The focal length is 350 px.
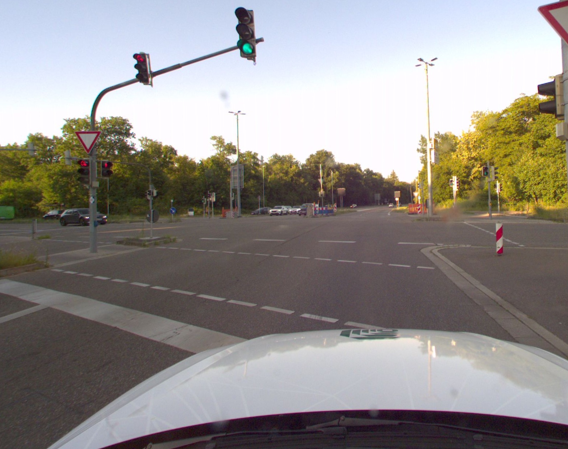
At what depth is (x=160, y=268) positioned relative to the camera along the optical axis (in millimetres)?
9368

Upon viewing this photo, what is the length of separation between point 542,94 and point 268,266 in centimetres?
650

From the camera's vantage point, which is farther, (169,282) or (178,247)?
(178,247)

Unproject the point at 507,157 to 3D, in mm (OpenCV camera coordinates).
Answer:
(30193, -8746, 42141)

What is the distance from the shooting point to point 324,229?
58.5 ft

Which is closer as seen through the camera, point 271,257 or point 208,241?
point 271,257

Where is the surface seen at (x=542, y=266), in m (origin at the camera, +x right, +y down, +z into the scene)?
(5.33, 0.90, 6.42)

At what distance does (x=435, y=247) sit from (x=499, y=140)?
43680 millimetres

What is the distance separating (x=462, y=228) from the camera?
14.5 m

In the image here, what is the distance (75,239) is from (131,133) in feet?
202

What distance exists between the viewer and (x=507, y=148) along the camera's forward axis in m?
42.5

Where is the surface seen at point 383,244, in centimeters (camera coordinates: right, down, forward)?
(325, 68, 1111)

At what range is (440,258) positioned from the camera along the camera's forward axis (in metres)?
8.17

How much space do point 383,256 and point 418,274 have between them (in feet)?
7.20

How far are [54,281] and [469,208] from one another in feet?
145

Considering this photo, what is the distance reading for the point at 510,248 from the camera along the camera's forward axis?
8.08 meters

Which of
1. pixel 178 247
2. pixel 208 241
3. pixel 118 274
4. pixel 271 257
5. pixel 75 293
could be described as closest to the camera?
pixel 75 293

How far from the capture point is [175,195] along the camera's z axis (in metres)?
69.2

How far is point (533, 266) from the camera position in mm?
6458

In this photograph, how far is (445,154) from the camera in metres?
69.6

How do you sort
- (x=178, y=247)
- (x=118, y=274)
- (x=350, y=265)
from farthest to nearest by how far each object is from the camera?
(x=178, y=247) > (x=118, y=274) > (x=350, y=265)

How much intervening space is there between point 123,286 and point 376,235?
30.6 feet

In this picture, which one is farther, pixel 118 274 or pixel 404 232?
pixel 404 232
